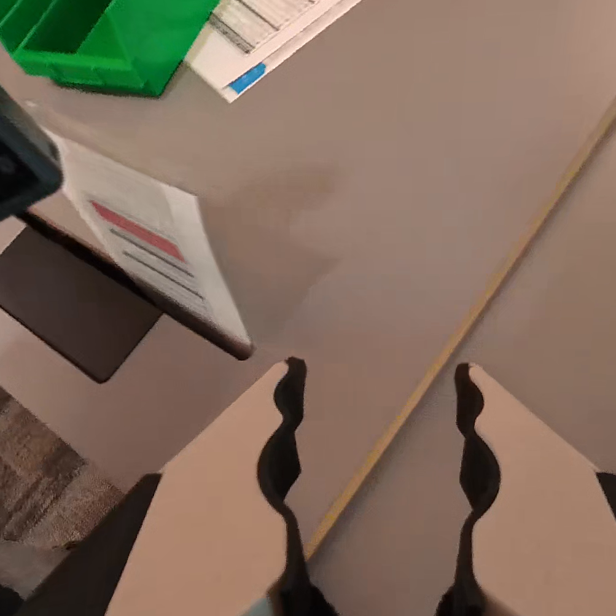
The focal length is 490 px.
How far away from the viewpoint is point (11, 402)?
169.9 centimetres

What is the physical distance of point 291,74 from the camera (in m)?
0.67

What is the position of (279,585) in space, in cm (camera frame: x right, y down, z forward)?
(-0.4, 4.0, 6.6)

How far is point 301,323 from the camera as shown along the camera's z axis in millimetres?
482

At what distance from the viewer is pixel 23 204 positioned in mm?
362

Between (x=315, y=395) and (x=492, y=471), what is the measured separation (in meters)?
0.35

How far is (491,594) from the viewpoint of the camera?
0.195ft

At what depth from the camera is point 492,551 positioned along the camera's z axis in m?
0.07

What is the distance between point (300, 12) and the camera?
72.8 centimetres

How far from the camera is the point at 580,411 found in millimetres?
376

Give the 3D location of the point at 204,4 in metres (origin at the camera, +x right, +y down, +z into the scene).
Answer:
(-0.117, -0.371, 0.775)

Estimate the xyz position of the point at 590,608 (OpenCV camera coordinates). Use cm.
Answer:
(3.9, 4.1, 5.5)

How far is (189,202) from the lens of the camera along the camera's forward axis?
0.39 m
